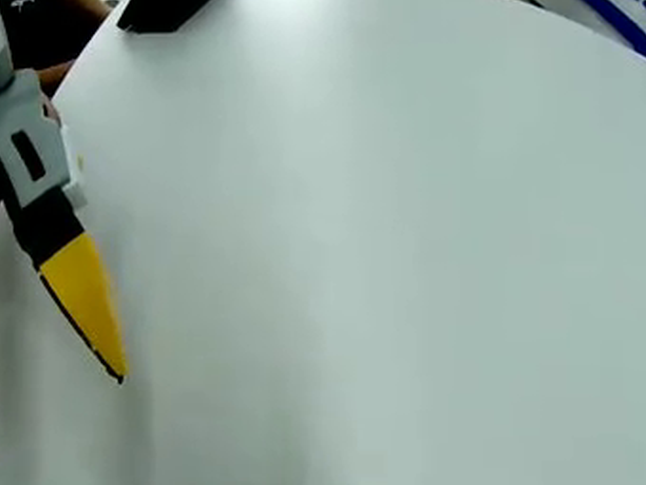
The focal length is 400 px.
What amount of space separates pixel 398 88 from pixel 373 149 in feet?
0.266

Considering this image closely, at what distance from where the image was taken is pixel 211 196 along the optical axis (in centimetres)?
22.3

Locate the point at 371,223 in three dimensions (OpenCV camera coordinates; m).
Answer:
(0.027, -0.011, 0.222)

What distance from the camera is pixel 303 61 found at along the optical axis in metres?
0.309

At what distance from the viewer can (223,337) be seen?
178mm

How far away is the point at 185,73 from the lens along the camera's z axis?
29.4cm

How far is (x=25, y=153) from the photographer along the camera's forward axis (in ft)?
0.373

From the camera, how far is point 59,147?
0.391 feet

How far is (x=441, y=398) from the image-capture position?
0.171 meters

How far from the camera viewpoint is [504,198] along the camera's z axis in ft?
0.806

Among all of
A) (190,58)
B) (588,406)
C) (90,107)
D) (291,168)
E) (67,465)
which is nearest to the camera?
(67,465)

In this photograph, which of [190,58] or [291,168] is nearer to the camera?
[291,168]

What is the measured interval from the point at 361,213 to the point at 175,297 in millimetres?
110

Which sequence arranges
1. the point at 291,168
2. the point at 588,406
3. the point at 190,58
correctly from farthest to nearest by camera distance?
the point at 190,58 → the point at 291,168 → the point at 588,406

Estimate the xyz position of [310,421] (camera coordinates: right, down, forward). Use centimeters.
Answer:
(-0.5, 7.7, 16.1)

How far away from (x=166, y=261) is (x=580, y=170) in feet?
1.024

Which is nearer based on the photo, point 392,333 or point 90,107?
point 392,333

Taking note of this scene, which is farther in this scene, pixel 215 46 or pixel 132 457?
pixel 215 46

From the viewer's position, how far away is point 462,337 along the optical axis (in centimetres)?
19.0

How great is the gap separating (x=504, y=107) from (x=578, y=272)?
0.522 feet

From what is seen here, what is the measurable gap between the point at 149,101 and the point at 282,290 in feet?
0.618

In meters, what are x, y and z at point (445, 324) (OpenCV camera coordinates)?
(0.062, 0.039, 0.193)

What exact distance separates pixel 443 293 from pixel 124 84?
287 millimetres
